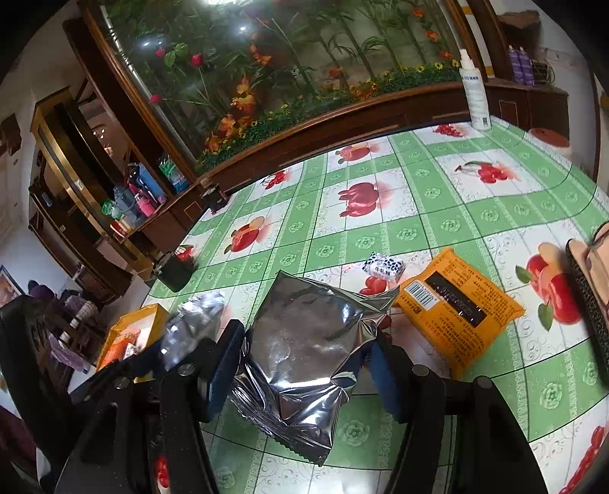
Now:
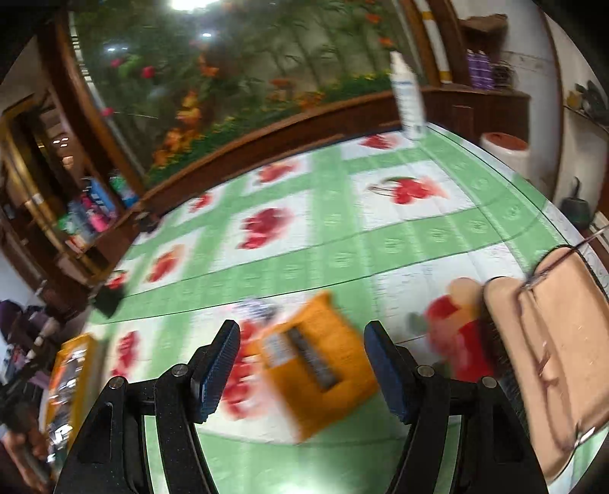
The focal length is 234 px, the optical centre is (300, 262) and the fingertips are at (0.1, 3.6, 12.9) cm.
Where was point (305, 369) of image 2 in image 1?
[454, 308]
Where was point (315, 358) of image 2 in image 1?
[460, 298]
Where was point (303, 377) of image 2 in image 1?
[453, 316]
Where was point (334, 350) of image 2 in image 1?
[473, 291]
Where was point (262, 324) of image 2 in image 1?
[394, 278]
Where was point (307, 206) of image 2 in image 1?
[403, 181]
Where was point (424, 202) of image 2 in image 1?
[505, 183]
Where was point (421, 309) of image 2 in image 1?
[523, 263]
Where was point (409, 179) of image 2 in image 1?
[487, 164]
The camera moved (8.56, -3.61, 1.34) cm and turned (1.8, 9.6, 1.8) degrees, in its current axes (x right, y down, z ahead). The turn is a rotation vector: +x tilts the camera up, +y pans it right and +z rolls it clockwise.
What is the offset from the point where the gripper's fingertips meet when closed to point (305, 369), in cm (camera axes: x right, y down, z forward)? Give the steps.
In image 1: (454, 308)
Lens distortion: too large to triangulate
Depth by eye ≈ 14.5 cm
Right of the camera ≈ 0.3 cm
Down from the camera ≈ 7.2 cm
Offset = (right, down, depth) − fingertips = (0.3, 7.2, 14.5) − (0.1, 3.6, 12.9) = (0.2, 3.6, 1.6) cm
Between the fingers? no
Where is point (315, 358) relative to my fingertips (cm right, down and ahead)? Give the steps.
In image 1: (460, 298)
Lens distortion: too large to triangulate
Depth by eye ≈ 14.9 cm
Right of the camera ≈ 1.0 cm
Down from the camera ≈ 6.5 cm
Offset = (right, down, depth) − fingertips = (1.0, 6.5, 14.9) − (0.1, 3.6, 12.9) = (0.9, 2.9, 2.0) cm
Between the fingers? no
